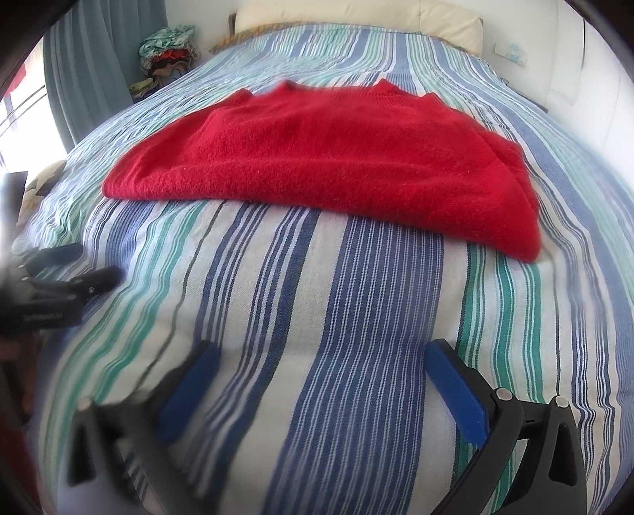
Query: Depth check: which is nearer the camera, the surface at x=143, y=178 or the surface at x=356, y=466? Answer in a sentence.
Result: The closer one is the surface at x=356, y=466.
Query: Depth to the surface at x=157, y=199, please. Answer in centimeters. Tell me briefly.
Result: Roughly 15.6 centimetres from the viewpoint.
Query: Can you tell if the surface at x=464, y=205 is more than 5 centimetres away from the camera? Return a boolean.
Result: true
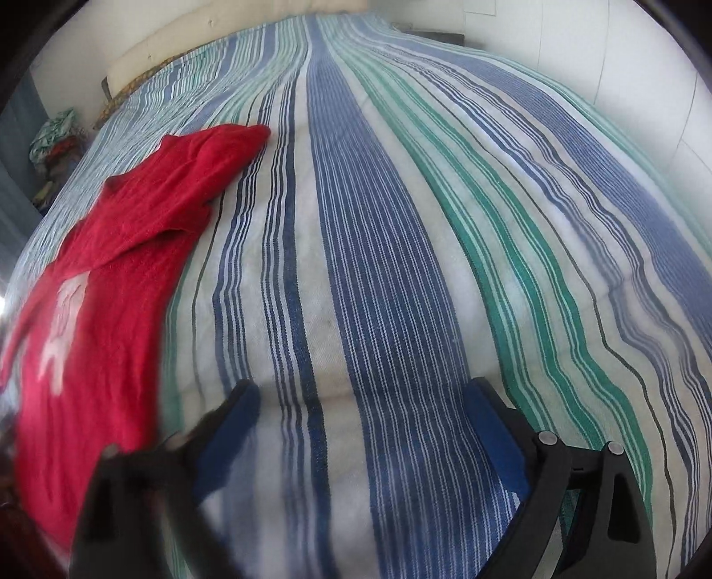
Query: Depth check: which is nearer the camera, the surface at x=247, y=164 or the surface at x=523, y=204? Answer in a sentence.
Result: The closer one is the surface at x=523, y=204.
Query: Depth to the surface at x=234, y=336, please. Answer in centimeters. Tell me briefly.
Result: Roughly 12.1 centimetres from the viewpoint.
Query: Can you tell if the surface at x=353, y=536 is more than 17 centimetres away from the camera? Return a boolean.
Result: false
